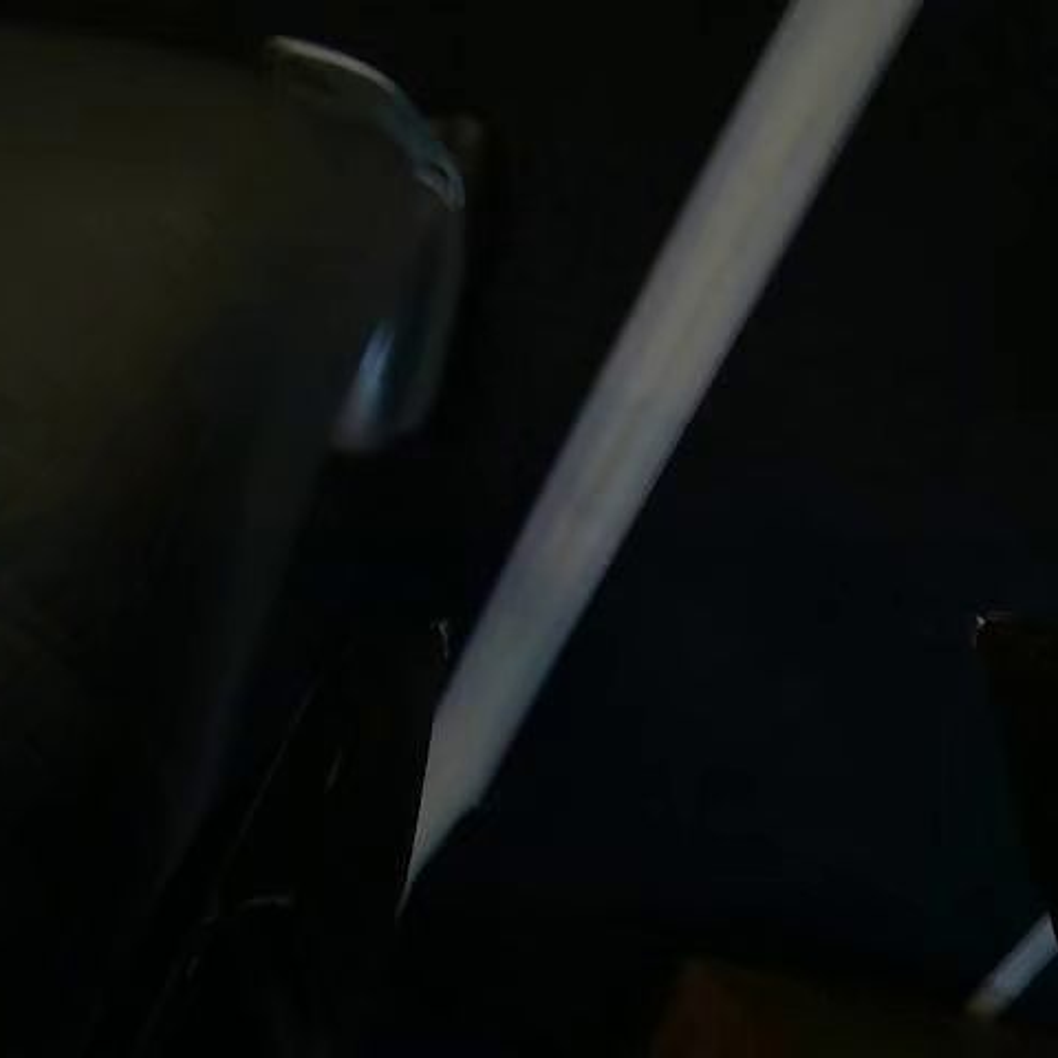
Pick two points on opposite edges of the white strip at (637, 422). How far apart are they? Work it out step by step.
True size ≈ 6.1 cm
Edges: (590, 397), (675, 443)
Size in the image = √((675 − 590)² + (443 − 397)²) = 97 px
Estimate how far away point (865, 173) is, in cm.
52.9
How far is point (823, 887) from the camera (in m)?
0.797
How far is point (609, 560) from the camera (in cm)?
59.4
